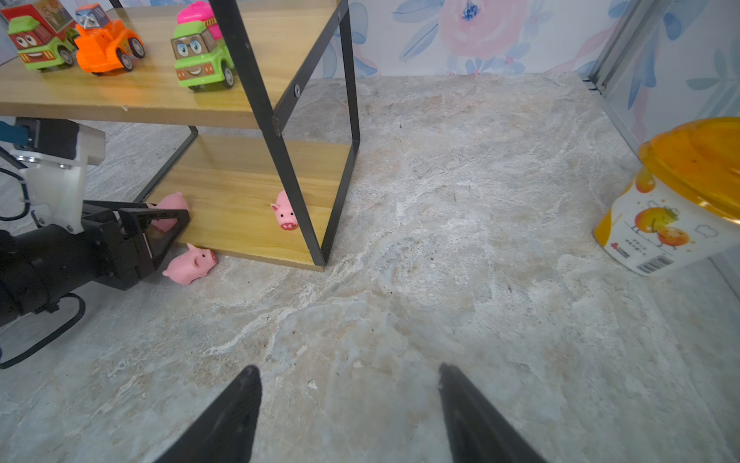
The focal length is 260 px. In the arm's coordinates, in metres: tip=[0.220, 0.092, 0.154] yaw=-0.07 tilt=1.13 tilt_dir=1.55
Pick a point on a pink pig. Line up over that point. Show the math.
Pink pig: pixel (191, 266)
Spot straight below the gripper: (364, 415)
Offset right in the image: about -0.178 m
Offset up in the image: about 0.127 m
Image right, in the arm's axes = (cos(yaw), sin(yaw)) = (cos(-0.07), sin(-0.07)) = (0.998, -0.070)
Image up, in the arm's axes = (-sin(yaw), cos(yaw)) = (0.070, 0.998)
Move = offset right * image right + offset up * image up = -0.178 * (0.998, -0.070) + 0.127 * (0.070, 0.998) = (-0.169, 0.139) m
Goal = tip + move = (0.220, 0.092) + (-0.169, 0.139) = (0.051, 0.231) m
Distance to move = sqrt((-0.169)^2 + 0.139^2) = 0.219 m
Lined up before moving (within 0.02 m)? 0.219 >= 0.02, so no
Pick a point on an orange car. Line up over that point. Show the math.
Orange car: pixel (106, 42)
Spot straight below the gripper: (364, 415)
Offset right in the image: about -0.172 m
Offset up in the image: about 0.202 m
Image right, in the arm's axes = (cos(yaw), sin(yaw)) = (cos(-0.07), sin(-0.07)) = (0.998, -0.070)
Image up, in the arm's axes = (-sin(yaw), cos(yaw)) = (0.070, 0.998)
Move = offset right * image right + offset up * image up = -0.172 * (0.998, -0.070) + 0.202 * (0.070, 0.998) = (-0.158, 0.214) m
Goal = tip + move = (0.220, 0.092) + (-0.158, 0.214) = (0.062, 0.306) m
Distance to move = sqrt((-0.158)^2 + 0.214^2) = 0.266 m
Lined up before moving (within 0.02 m)? 0.266 >= 0.02, so no
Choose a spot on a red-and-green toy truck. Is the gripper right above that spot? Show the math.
Red-and-green toy truck: pixel (42, 31)
Spot straight below the gripper: (364, 415)
Offset right in the image: about -0.230 m
Offset up in the image: about 0.221 m
Image right, in the arm's axes = (cos(yaw), sin(yaw)) = (cos(-0.07), sin(-0.07)) = (0.998, -0.070)
Image up, in the arm's axes = (-sin(yaw), cos(yaw)) = (0.070, 0.998)
Move = offset right * image right + offset up * image up = -0.230 * (0.998, -0.070) + 0.221 * (0.070, 0.998) = (-0.214, 0.237) m
Goal = tip + move = (0.220, 0.092) + (-0.214, 0.237) = (0.006, 0.329) m
Distance to move = sqrt((-0.214)^2 + 0.237^2) = 0.319 m
Lined up (within 0.02 m)? 0.319 >= 0.02, so no
